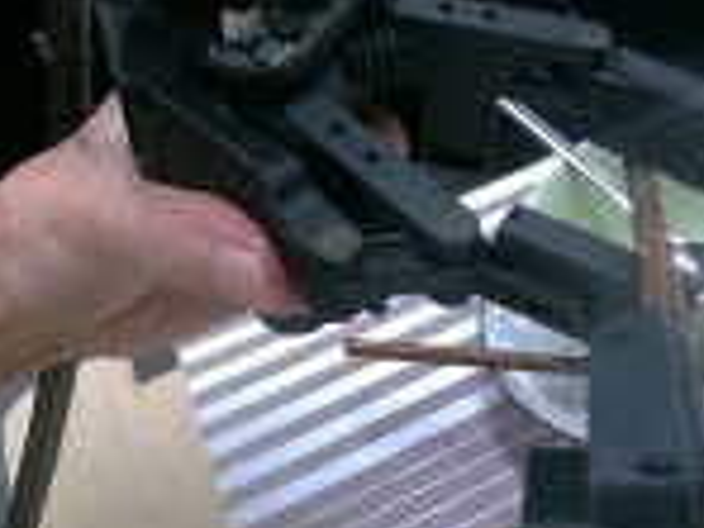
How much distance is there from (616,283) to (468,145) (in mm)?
62

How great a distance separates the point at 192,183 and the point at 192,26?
0.032 meters

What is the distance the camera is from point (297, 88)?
0.736 feet

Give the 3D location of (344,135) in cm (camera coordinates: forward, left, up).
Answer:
(21.5, 0.0, 2.5)

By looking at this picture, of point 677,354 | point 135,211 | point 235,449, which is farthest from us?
point 235,449

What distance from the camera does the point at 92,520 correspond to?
1.478 feet

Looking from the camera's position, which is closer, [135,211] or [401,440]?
[135,211]

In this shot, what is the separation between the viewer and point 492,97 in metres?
0.239

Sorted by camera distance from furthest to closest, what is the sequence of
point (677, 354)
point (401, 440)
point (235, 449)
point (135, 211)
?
point (235, 449), point (401, 440), point (135, 211), point (677, 354)

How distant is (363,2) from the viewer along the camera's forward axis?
234 mm

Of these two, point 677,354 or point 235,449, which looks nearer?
point 677,354

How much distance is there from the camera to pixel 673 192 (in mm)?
425

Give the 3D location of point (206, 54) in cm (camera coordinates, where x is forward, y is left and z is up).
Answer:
(22.1, 2.7, 4.1)

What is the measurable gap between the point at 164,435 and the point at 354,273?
0.962 feet

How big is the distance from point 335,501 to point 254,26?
236mm

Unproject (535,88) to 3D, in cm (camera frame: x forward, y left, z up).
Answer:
(23.6, -4.2, 4.0)

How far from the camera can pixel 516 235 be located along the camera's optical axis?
21.0cm

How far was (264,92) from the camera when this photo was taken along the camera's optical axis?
222 millimetres

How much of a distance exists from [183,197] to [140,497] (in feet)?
0.813

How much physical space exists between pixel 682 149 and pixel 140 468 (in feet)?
1.020

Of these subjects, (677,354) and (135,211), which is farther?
(135,211)

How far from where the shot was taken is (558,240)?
0.691 feet

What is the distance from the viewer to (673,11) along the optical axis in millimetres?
1582
